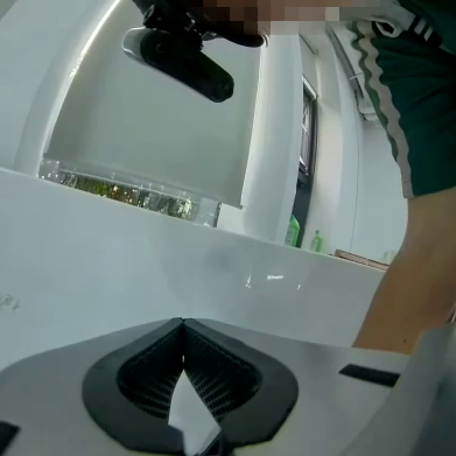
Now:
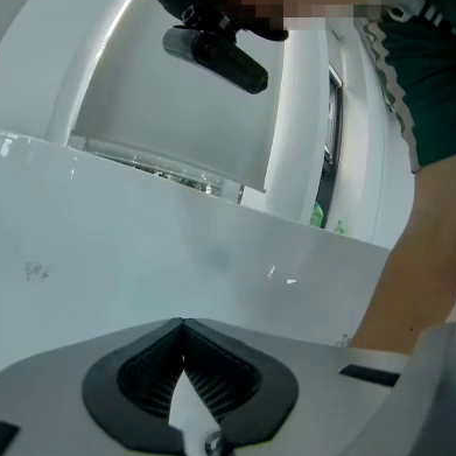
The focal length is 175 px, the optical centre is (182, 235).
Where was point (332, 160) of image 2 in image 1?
[308, 171]
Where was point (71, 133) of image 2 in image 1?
[44, 156]
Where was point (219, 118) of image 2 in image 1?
[195, 136]
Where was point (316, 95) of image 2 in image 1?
[290, 106]
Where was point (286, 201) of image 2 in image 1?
[263, 214]
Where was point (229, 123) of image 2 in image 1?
[204, 140]
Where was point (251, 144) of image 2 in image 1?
[227, 160]
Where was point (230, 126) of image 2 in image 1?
[205, 143]
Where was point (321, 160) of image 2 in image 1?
[296, 171]
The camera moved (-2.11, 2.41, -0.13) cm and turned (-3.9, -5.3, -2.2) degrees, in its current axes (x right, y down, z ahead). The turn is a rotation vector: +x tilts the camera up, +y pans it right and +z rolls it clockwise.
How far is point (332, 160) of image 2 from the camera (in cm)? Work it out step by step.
In image 1: (308, 171)
Lens distortion: too large to triangulate
Estimated depth: about 105.8 cm
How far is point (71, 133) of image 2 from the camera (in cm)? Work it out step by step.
In image 1: (44, 156)
Lens distortion: too large to triangulate
Estimated depth: about 39.7 cm
